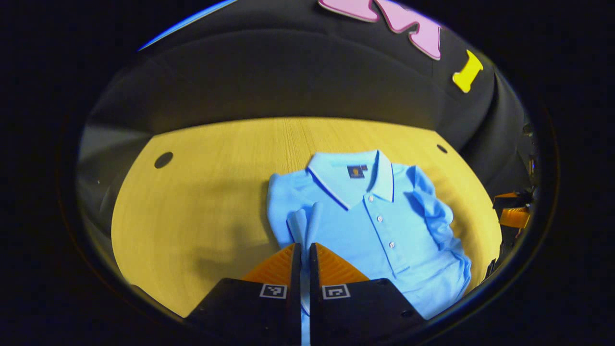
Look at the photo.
Find the shirt and give the pixel. (375, 226)
Where in the image do you see the table, and how far from the camera (in cm)? (202, 191), 20 cm
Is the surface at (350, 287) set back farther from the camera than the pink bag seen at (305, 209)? Not in frame
